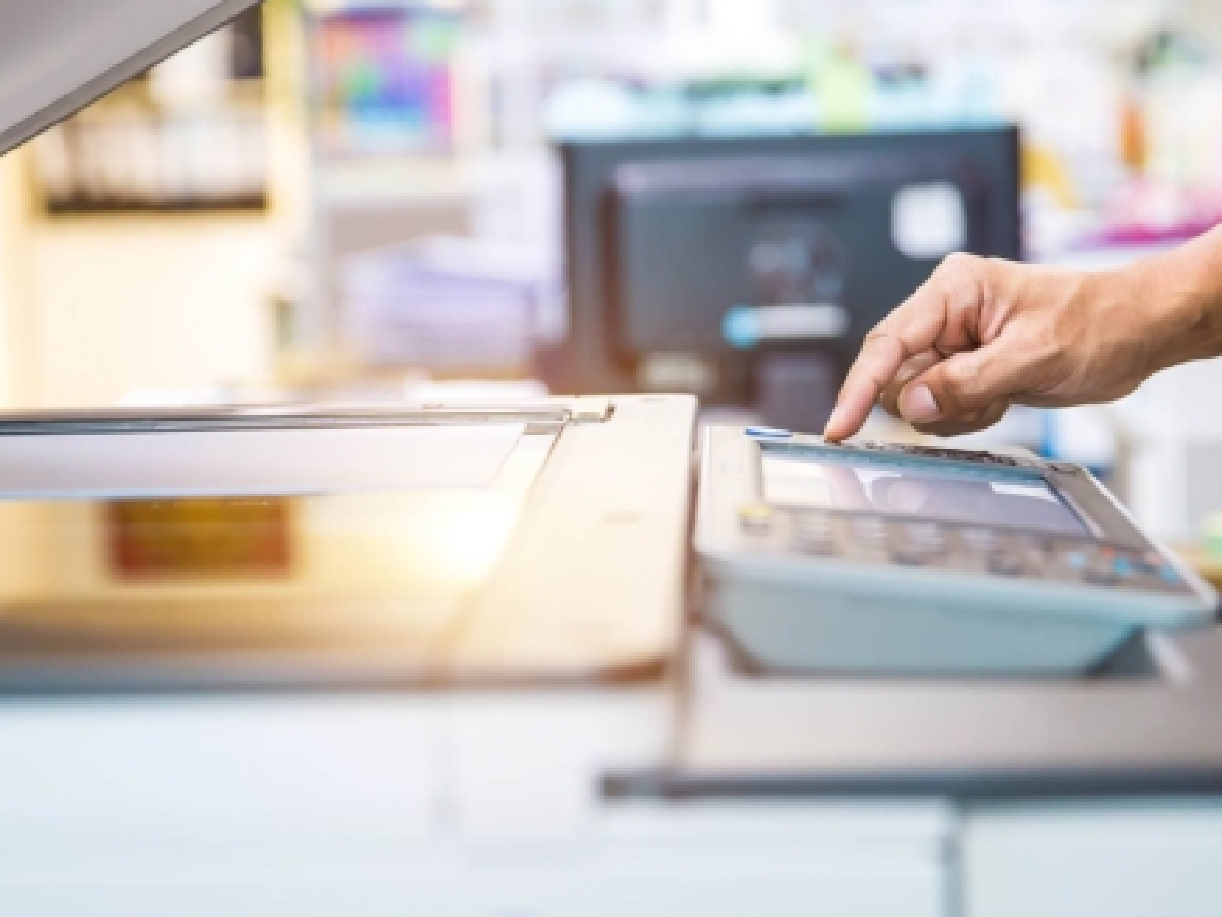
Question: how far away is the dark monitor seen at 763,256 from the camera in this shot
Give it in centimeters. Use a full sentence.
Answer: In this image, the depth of the dark monitor seen at 763,256 is roughly 254.0 cm.

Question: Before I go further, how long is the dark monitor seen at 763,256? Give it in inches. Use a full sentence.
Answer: End to end, the dark monitor seen at 763,256 spans about 18.1 in.

